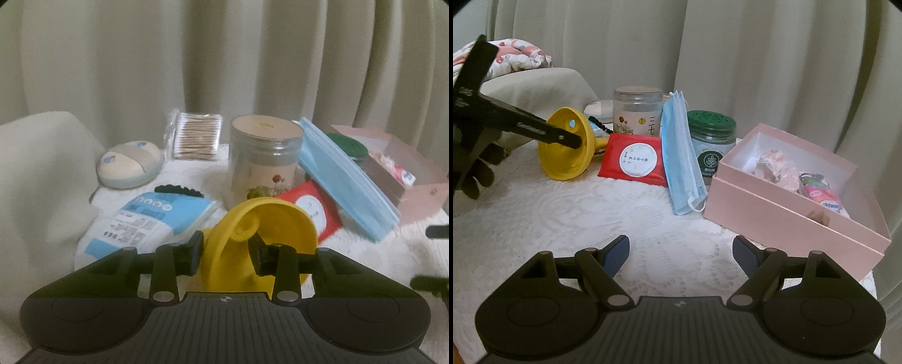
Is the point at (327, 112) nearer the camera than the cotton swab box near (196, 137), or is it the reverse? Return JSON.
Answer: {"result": "cotton swab box near (196, 137)"}
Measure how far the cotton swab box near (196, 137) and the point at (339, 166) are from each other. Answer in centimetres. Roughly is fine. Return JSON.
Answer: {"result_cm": 23}
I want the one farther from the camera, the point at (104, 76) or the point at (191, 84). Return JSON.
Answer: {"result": "point at (191, 84)"}
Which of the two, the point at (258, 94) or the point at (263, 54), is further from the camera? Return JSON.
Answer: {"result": "point at (258, 94)"}
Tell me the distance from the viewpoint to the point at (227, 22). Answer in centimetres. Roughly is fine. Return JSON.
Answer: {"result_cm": 27}
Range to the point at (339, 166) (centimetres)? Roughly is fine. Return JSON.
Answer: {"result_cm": 20}
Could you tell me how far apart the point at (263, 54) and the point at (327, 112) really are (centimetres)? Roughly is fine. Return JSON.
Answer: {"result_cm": 21}
